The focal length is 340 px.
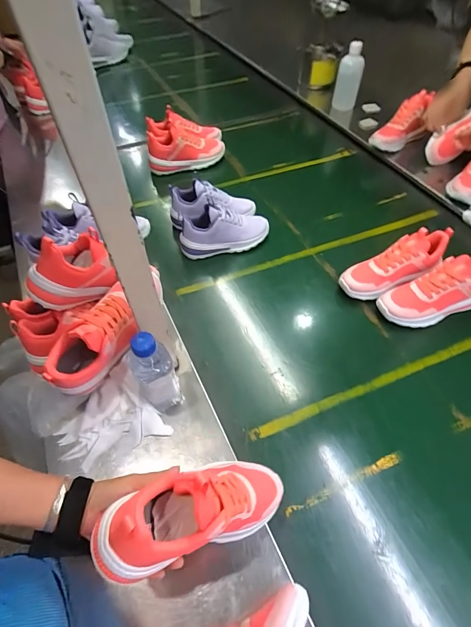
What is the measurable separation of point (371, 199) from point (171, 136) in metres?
0.604

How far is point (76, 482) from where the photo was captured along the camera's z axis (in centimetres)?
37.7

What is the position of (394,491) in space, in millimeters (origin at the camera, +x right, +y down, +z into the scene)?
(238, 269, 499)

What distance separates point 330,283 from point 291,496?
1.433 feet

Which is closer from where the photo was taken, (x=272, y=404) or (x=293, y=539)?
(x=293, y=539)

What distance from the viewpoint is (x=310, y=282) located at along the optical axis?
75.2cm

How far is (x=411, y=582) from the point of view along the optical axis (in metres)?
0.429

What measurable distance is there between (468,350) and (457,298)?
100 millimetres

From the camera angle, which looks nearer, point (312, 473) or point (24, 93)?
point (312, 473)

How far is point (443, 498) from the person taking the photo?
0.496 meters

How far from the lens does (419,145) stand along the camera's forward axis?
1061mm

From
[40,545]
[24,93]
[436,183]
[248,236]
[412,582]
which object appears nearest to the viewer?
[40,545]

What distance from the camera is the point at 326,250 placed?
2.735ft

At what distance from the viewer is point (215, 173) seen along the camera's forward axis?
104.3 centimetres

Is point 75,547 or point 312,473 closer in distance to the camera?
point 75,547

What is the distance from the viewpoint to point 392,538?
0.461 metres

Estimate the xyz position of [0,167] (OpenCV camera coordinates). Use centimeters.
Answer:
(-75.0, -46.4, 110.0)

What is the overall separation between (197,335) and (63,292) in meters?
0.251

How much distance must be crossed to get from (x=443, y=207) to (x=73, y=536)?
1.024 metres

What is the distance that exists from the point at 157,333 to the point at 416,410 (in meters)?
0.449

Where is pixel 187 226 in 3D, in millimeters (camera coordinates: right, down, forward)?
(-106, -189, 756)

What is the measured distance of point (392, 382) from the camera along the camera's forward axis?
1.983 feet

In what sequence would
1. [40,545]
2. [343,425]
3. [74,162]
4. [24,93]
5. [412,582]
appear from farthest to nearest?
[24,93]
[343,425]
[412,582]
[40,545]
[74,162]
